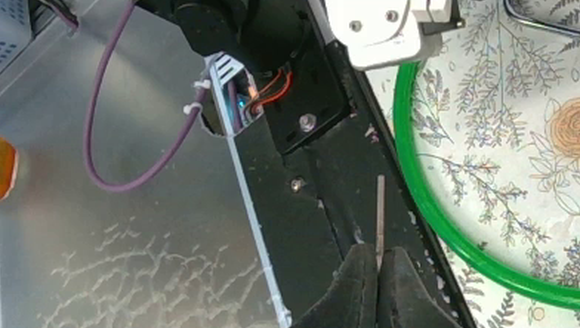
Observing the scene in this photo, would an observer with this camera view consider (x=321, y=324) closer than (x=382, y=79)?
Yes

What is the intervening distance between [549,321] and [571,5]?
8.07 inches

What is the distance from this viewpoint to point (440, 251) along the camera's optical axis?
411 mm

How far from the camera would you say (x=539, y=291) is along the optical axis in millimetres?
349

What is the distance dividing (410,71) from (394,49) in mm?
167

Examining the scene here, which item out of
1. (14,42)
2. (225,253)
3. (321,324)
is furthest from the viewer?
(14,42)

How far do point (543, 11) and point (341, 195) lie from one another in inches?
7.57

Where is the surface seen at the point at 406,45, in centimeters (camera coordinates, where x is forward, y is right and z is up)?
(29.3, 5.4, 5.5)

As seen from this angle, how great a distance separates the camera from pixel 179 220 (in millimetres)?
574

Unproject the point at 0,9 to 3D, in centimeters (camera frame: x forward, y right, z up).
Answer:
(81.5, -33.7, 18.2)

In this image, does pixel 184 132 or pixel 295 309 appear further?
pixel 184 132

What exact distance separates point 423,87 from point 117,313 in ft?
1.11

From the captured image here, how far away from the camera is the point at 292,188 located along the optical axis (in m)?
0.50

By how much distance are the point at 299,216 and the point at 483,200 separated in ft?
0.48

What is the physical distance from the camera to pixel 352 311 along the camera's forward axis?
0.10 metres

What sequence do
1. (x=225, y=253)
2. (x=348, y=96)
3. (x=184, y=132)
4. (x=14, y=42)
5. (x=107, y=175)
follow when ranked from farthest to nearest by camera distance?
(x=14, y=42)
(x=107, y=175)
(x=184, y=132)
(x=225, y=253)
(x=348, y=96)

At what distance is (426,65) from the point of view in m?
0.46

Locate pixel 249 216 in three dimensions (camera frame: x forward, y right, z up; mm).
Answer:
(523, -31, -42)

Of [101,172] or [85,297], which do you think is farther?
[101,172]

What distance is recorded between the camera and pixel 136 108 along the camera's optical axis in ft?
2.19

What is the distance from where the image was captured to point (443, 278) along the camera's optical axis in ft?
1.32

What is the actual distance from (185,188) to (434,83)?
24.7 cm

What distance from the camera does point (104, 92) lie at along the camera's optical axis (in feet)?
2.35
